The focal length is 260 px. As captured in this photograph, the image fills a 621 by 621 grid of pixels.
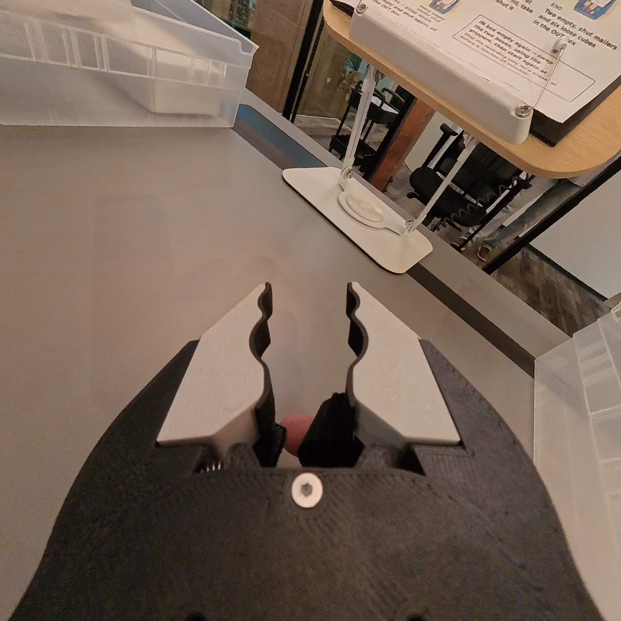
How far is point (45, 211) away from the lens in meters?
0.19

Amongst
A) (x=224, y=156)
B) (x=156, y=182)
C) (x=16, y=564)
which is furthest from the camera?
(x=224, y=156)

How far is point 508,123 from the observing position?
22.5 centimetres

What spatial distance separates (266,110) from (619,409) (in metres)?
0.65

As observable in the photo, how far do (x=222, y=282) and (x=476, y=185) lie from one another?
2.14 metres

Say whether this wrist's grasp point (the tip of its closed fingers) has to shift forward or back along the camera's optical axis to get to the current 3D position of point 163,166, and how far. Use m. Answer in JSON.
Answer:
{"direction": "forward", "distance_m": 0.124}

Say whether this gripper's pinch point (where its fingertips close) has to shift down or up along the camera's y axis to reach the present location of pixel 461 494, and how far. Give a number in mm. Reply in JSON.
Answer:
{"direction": "down", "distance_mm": 52}

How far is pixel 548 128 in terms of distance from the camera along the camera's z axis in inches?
8.87

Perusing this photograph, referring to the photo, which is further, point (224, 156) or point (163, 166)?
point (224, 156)

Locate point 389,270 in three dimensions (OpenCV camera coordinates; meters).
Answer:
(0.099, -0.050, 0.324)

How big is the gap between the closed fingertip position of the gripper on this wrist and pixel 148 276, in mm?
125

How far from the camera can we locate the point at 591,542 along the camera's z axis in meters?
0.15

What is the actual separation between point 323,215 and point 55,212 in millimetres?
264

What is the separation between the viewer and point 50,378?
0.435 ft

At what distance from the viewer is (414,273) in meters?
0.35

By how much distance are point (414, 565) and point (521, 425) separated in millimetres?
289

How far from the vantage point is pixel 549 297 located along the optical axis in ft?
9.21

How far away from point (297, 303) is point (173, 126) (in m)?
0.30

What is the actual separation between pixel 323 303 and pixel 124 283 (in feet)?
0.51

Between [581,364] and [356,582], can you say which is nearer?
[356,582]

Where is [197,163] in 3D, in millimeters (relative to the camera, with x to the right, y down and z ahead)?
(-133, -172, 306)

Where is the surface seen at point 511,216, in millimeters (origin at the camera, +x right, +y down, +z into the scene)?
(1899, -886, 2458)

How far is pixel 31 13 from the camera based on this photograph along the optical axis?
0.622 feet

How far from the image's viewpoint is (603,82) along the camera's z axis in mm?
226

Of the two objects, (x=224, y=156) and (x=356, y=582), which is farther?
(x=224, y=156)

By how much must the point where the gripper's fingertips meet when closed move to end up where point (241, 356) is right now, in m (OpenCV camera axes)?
(-0.023, 0.030, -0.068)

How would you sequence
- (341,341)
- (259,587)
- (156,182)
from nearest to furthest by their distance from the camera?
(259,587), (341,341), (156,182)
